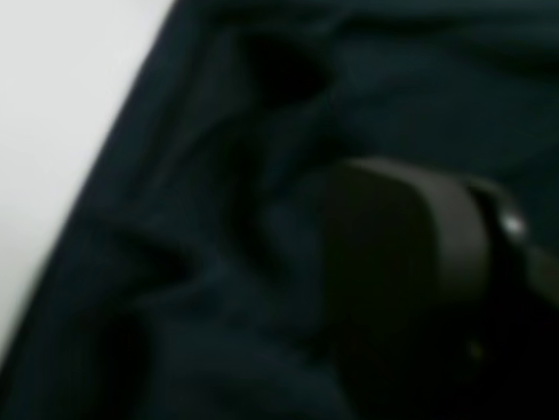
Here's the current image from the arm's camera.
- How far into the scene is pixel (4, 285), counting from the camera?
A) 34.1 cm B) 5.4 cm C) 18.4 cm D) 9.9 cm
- C
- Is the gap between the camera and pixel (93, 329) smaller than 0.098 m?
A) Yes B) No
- B
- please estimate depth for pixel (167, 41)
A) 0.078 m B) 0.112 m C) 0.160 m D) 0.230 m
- D
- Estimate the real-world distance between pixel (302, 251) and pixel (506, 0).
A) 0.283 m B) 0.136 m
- B
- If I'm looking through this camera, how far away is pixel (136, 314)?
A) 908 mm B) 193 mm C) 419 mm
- B
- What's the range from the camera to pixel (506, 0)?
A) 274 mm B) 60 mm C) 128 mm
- A
